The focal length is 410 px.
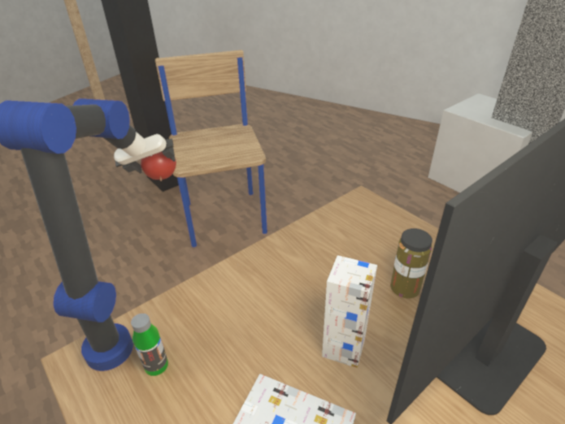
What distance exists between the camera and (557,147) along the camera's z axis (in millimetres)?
466

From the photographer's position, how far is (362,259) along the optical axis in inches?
39.19

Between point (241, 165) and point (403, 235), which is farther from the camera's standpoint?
point (241, 165)

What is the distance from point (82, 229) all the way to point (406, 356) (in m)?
0.505

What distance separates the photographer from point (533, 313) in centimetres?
85.8

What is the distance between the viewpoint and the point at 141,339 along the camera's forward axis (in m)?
0.702

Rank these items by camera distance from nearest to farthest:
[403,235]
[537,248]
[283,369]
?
[537,248], [283,369], [403,235]

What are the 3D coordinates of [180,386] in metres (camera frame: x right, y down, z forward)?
(-0.183, 0.315, 0.747)

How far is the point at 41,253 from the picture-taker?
214.6cm

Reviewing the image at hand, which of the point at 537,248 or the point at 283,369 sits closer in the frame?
the point at 537,248

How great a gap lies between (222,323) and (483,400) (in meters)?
0.497

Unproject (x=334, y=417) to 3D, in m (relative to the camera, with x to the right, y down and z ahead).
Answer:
(0.086, 0.339, 0.685)

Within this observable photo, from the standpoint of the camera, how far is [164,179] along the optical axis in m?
2.536

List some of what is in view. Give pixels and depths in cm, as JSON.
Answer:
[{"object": "bottle", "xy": [149, 345], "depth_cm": 71.1}, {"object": "jar", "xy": [410, 262], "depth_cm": 82.8}, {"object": "monitor", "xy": [499, 266], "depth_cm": 55.2}, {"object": "book", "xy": [289, 423], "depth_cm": 67.8}]

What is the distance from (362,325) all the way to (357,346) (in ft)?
0.199

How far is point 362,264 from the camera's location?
2.259 feet

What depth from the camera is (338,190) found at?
8.360 feet

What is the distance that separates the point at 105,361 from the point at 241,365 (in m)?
0.247
